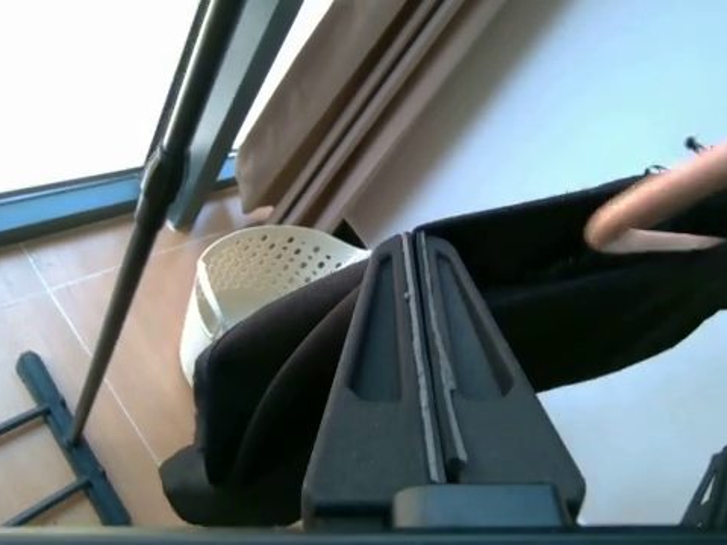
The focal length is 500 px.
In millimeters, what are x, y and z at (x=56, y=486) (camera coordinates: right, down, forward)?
(-566, 396, 904)

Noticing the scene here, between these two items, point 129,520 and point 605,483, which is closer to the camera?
point 129,520

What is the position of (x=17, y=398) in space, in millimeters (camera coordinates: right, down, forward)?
(-664, 243, 944)

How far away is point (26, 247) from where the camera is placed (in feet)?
3.64

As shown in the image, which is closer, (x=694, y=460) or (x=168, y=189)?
(x=168, y=189)

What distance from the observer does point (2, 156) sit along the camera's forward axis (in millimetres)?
1065

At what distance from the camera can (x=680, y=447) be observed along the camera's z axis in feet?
3.80

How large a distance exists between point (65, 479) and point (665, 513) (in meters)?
1.40

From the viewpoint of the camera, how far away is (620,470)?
1279 millimetres

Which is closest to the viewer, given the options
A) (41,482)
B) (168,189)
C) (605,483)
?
(168,189)

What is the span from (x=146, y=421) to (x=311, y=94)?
81.2cm

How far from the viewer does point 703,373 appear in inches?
42.26

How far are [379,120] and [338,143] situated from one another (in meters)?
0.12

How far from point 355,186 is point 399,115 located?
23.1cm

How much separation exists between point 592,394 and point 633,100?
0.73 meters

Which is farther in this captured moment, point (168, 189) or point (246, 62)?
point (246, 62)

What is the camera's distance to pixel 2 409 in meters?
0.92

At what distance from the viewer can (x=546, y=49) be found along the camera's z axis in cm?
107.0

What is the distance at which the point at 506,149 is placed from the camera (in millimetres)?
1198

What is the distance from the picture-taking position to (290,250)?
3.937ft

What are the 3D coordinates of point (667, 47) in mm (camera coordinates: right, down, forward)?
(599, -444, 940)

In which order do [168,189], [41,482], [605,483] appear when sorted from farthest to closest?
[605,483], [41,482], [168,189]

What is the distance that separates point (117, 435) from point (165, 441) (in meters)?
0.10
